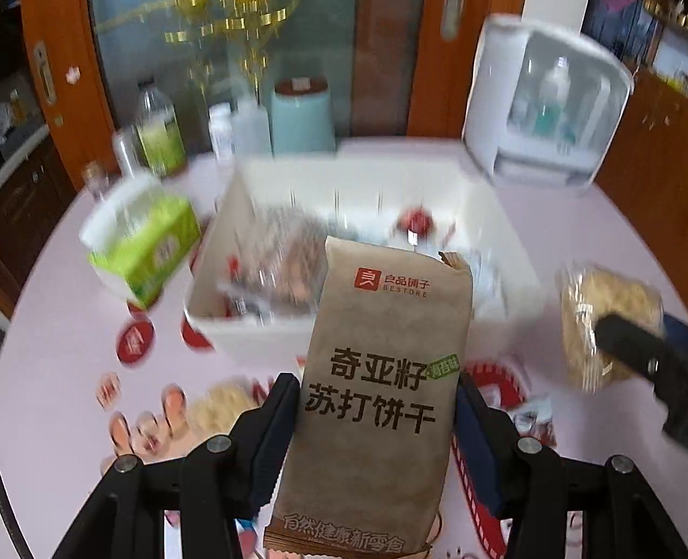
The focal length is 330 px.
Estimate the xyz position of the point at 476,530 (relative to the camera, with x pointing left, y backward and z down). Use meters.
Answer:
(-0.111, -0.211, 0.218)

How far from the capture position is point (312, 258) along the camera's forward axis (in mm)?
315

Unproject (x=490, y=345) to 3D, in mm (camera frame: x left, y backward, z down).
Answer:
(-143, -299, 64)

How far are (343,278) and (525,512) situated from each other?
99 mm

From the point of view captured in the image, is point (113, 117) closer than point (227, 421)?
No

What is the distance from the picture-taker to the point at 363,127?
0.64 m

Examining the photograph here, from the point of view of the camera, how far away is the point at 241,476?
0.07m

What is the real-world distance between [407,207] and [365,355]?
14.82 inches

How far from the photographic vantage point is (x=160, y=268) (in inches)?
14.40

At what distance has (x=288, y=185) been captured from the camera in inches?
16.86

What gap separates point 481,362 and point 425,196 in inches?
9.48

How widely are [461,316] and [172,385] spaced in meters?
0.30

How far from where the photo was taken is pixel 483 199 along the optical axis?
384 mm

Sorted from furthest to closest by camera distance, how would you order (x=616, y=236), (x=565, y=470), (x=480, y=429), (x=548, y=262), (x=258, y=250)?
(x=616, y=236)
(x=548, y=262)
(x=258, y=250)
(x=480, y=429)
(x=565, y=470)

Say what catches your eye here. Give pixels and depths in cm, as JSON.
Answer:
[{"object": "brown cracker packet", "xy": [383, 396], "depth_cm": 10.9}, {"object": "green tissue box", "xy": [150, 250], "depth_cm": 34.4}, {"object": "white bin", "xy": [480, 201], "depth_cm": 39.1}]

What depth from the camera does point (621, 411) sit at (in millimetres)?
266

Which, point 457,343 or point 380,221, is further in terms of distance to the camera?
point 380,221

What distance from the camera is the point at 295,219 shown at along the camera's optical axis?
12.83 inches
